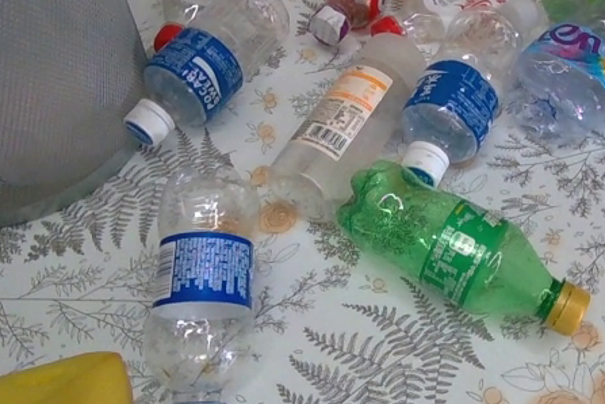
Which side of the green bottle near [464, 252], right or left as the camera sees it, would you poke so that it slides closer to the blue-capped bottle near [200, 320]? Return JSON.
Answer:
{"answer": "right"}
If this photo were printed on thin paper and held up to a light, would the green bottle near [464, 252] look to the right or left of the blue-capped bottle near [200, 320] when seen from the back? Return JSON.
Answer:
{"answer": "left"}
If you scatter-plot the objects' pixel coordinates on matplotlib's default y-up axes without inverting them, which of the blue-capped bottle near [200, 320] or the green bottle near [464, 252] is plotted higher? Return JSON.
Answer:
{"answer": "the blue-capped bottle"}
